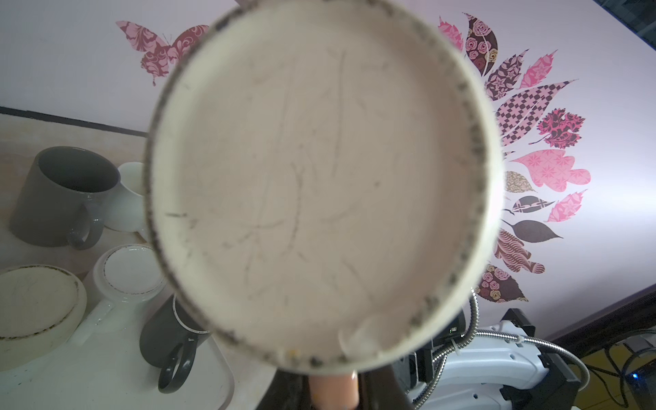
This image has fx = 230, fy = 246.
| TCP lateral offset to the black mug at <172, 338> | 212 mm left |
| TCP to the black mug at <172, 338> along tool axis | 135 mm |
| gripper line to the black mug at <172, 338>, vertical (wrist cam) | 209 mm down |
